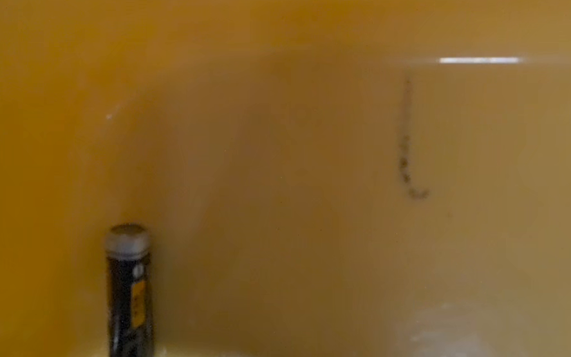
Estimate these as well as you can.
### Point (81, 347) and point (566, 31): which one is nearer to the camera?
point (566, 31)

### Point (479, 58) — depth? Roughly is fine.
about 3 inches

### What is the distance between the camera and point (274, 82)? Roughly is fine.
about 3 inches

### How far from the camera would you say point (374, 350) is? Roughly is fine.
about 4 inches

